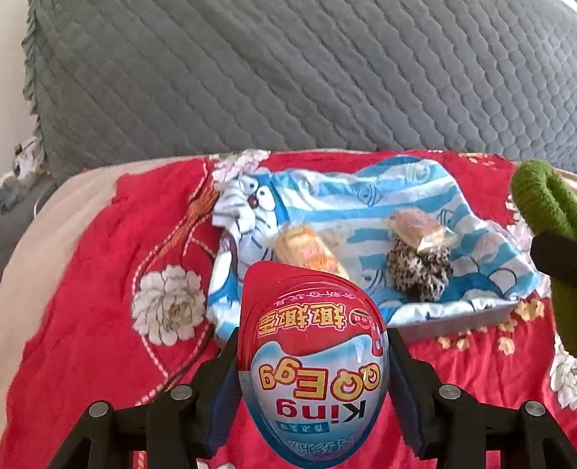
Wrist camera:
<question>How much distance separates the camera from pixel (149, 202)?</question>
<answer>39.0 cm</answer>
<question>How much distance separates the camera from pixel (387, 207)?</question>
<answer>35.6 cm</answer>
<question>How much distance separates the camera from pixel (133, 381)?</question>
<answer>20.4 cm</answer>
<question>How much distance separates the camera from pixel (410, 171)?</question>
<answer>35.1 cm</answer>
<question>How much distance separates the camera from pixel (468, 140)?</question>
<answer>53.0 cm</answer>
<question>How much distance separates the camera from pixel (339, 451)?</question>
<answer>7.8 cm</answer>
